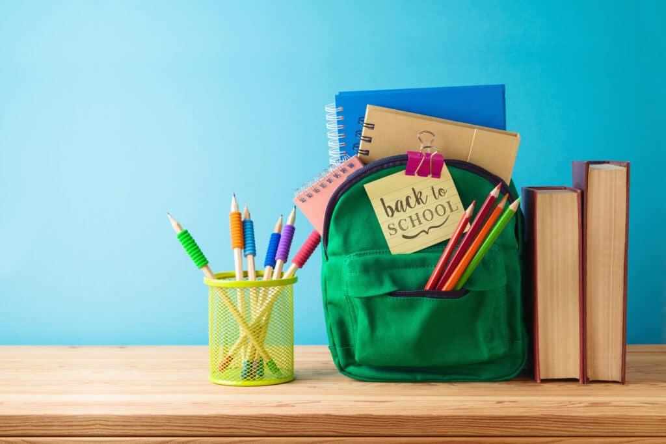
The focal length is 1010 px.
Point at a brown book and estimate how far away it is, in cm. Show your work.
Location: (605, 264)
Edge pixels: (603, 160), (607, 380)
Span in pixels = sqrt((607 - 603)^2 + (380 - 160)^2) = 220 px
True span ≈ 20.6 cm
Distance from the camera = focal length * true span / span in pixels = 1010 * 20.6 / 220 = 94.6 cm
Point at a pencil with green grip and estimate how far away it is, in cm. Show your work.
Location: (224, 297)
Edge pixels: (168, 213), (278, 377)
Span in pixels = sqrt((278 - 168)^2 + (377 - 213)^2) = 197 px
True span ≈ 19.2 cm
Distance from the camera = focal length * true span / span in pixels = 1010 * 19.2 / 197 = 98.4 cm
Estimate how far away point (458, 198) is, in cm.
95.6
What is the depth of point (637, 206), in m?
1.166
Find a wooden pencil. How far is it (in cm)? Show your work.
Location: (237, 248)
Edge pixels: (234, 194), (244, 314)
Span in pixels = sqrt((244 - 234)^2 + (314 - 194)^2) = 120 px
True span ≈ 12.0 cm
Distance from the camera = focal length * true span / span in pixels = 1010 * 12.0 / 120 = 101.0 cm
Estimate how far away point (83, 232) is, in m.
1.209
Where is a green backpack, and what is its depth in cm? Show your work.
Location: (408, 311)
Edge pixels: (324, 227), (523, 365)
Span in pixels = sqrt((523 - 324)^2 + (365 - 227)^2) = 242 px
True span ≈ 22.9 cm
Distance from the camera = focal length * true span / span in pixels = 1010 * 22.9 / 242 = 95.6 cm
